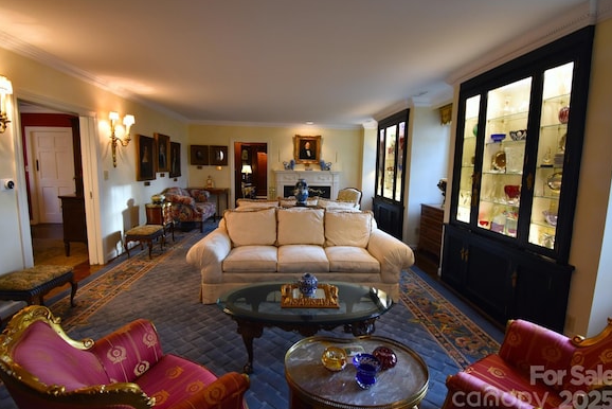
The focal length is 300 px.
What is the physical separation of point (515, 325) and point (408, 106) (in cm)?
423

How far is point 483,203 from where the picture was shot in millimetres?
3320

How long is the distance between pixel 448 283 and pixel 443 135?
2.59 meters

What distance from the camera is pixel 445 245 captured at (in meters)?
3.86

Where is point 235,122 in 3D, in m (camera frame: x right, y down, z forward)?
(-1.90, -2.20, 8.01)

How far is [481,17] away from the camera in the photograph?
2.29 metres

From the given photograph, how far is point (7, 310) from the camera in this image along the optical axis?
9.12 ft

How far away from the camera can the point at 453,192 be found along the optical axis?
3752 mm

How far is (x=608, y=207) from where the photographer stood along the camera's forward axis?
2.09 m

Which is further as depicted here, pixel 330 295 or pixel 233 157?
pixel 233 157

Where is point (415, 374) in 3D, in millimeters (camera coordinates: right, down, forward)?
(518, 805, 1442)

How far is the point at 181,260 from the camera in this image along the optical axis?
447 centimetres

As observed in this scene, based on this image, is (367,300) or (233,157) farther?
(233,157)

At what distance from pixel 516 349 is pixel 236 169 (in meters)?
9.08

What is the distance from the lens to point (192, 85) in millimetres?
4325

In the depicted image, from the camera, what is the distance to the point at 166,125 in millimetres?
6573

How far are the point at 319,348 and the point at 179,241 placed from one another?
4.64m

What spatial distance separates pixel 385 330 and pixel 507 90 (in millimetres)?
2646

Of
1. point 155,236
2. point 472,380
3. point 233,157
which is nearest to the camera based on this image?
point 472,380

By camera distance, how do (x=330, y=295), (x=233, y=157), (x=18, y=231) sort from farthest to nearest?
(x=233, y=157)
(x=18, y=231)
(x=330, y=295)

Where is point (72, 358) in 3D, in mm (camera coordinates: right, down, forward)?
(-903, 595, 1151)

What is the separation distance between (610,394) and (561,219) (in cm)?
176

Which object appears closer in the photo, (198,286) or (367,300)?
(367,300)
